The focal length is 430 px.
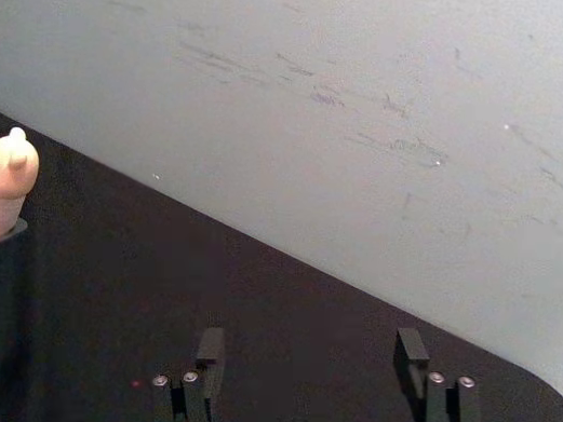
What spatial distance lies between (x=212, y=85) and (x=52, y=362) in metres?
0.275

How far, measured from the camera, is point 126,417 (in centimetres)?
26.4

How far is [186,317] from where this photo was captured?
1.108 feet

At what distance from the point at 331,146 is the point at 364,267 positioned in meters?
0.131

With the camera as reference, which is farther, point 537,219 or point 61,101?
point 61,101

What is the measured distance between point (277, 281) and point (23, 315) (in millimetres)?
205

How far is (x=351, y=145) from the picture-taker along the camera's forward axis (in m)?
0.397

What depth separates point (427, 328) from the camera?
41.2cm

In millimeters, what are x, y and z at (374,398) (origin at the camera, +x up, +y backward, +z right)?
(-147, -331, 73)

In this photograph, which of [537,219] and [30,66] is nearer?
[537,219]

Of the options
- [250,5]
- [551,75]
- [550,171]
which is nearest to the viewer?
[551,75]

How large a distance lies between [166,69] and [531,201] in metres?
0.365

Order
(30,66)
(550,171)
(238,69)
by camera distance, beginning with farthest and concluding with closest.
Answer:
1. (30,66)
2. (238,69)
3. (550,171)

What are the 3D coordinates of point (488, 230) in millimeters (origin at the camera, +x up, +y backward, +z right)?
(-18, -388, 192)

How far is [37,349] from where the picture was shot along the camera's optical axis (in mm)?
281

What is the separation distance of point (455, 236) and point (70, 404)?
0.338m

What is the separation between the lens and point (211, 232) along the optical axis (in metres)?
0.432

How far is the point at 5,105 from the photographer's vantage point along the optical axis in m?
0.504

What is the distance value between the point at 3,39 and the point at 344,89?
38.4cm

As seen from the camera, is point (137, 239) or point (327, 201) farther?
point (327, 201)

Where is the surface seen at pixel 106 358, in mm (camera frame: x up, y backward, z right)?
(-101, -291, -119)

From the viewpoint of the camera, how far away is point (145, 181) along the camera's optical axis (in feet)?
1.590

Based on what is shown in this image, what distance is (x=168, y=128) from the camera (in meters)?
0.451
